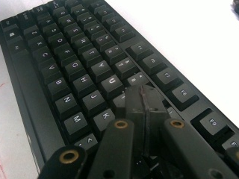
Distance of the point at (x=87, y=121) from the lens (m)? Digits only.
0.120
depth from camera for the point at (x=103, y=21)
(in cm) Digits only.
17.7
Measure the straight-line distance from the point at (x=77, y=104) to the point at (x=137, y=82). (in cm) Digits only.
4.9
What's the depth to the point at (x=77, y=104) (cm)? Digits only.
12.4
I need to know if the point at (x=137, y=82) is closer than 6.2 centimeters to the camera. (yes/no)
No
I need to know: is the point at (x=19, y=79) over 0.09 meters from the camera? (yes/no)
Yes
